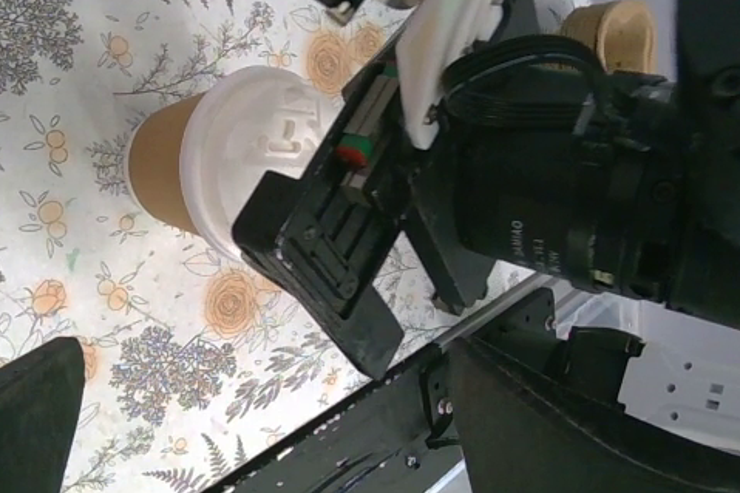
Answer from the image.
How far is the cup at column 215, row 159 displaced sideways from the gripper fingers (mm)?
Left by 24 mm
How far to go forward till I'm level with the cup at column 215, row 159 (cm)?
13.1 cm
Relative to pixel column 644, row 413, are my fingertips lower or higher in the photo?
Higher
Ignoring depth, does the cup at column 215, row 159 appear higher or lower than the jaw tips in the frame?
Higher
